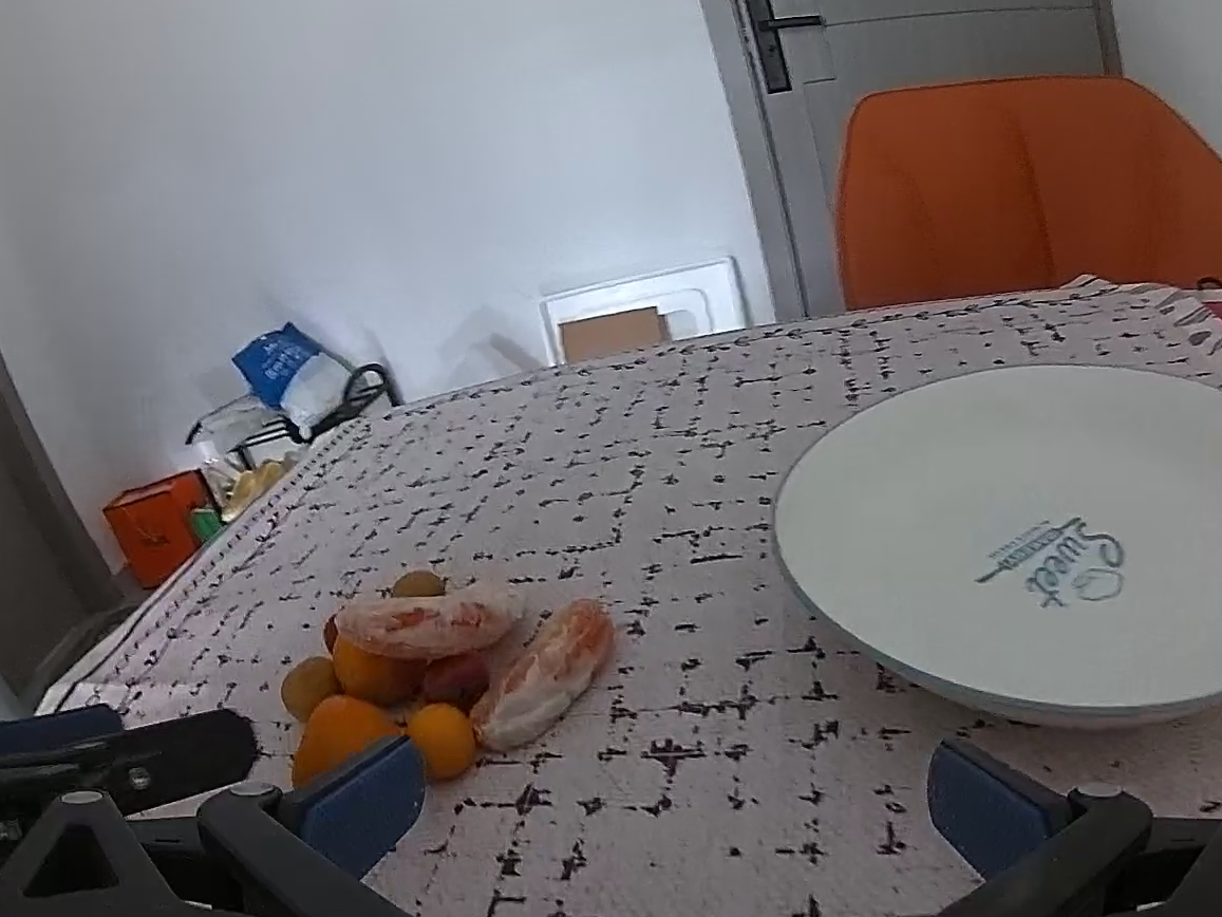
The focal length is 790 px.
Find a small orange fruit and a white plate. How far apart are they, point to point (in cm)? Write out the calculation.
Small orange fruit: pixel (440, 730), depth ≈ 24.5 cm
White plate: pixel (1051, 544), depth ≈ 26.5 cm
Gap in the image plane ≈ 22.2 cm
Depth gap = 26.5 - 24.5 = 2.0 cm
Total distance = sqrt(gap in the image plane^2 + depth gap^2) = sqrt(22.2^2 + 2.0^2) = 22.3 cm
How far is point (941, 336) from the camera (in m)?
0.455
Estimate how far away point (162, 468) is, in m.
2.214
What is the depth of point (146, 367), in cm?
201.0
